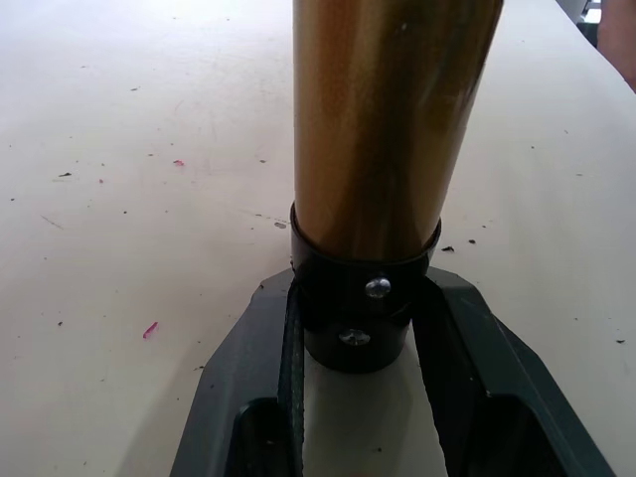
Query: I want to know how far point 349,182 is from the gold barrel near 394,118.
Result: 1.2 centimeters
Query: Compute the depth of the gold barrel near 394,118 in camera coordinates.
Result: 5.6 centimeters
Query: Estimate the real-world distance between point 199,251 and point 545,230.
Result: 11.7 centimeters
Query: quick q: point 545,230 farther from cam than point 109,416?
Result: Yep
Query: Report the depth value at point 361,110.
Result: 5.6 centimeters
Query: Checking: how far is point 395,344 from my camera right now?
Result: 9.2 centimeters
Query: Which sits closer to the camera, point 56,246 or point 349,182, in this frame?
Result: Point 349,182
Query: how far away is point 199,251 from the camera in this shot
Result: 12.6 centimeters
